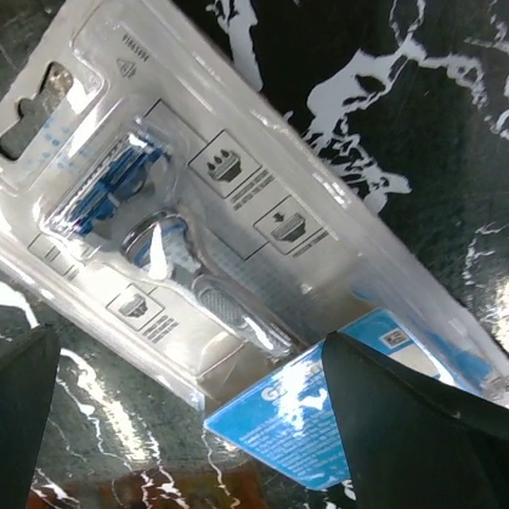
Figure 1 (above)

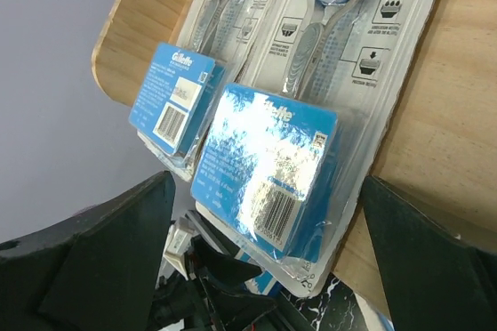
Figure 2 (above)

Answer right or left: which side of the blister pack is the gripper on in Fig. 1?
Right.
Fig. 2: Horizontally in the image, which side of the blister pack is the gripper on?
Left.
